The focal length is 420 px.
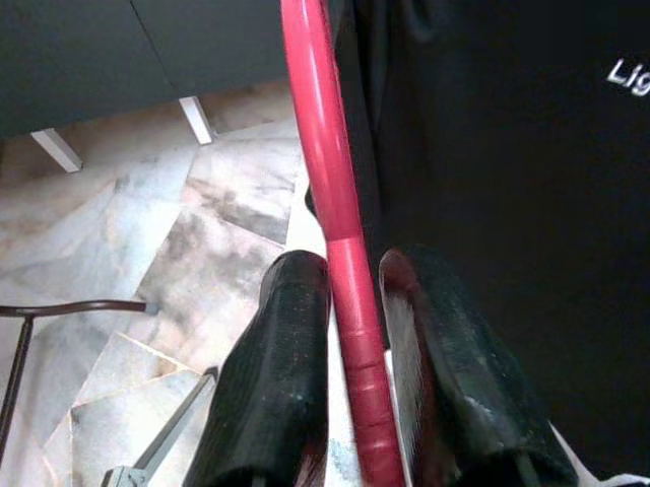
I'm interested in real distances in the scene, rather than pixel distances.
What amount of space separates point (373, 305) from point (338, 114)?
0.044 metres

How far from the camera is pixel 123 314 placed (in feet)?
3.015

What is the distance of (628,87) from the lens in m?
0.163

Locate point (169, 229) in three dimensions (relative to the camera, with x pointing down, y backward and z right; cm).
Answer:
(-3.8, -103.0, -40.2)

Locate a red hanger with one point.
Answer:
(327, 193)

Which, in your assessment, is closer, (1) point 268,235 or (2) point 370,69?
(2) point 370,69

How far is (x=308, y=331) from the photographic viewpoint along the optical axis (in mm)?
66

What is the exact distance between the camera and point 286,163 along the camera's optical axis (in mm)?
1104

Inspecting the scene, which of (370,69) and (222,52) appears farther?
(222,52)

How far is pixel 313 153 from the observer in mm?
92

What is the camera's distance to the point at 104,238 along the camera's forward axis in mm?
1041

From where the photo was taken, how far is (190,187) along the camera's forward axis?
1098mm

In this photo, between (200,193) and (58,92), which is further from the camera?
(200,193)

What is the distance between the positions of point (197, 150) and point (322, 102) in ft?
3.839

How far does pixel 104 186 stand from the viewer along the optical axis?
114.0 centimetres

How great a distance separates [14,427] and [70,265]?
1.207 feet

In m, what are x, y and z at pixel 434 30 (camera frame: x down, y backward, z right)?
(-0.101, -0.192, 0.049)

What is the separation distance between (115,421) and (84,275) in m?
0.374
